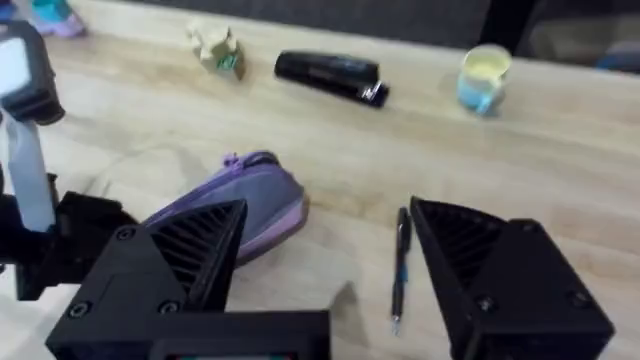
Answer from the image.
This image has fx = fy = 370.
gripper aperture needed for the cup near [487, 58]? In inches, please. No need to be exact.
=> 2 in.
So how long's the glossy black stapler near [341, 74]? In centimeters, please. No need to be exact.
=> 17 cm.
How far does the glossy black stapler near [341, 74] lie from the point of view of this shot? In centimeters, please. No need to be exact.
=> 52 cm.
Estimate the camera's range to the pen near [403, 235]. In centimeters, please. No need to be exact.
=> 43 cm.
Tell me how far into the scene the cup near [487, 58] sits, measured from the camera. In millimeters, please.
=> 473 mm.
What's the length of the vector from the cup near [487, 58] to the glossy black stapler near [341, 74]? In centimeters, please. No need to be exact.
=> 19 cm.
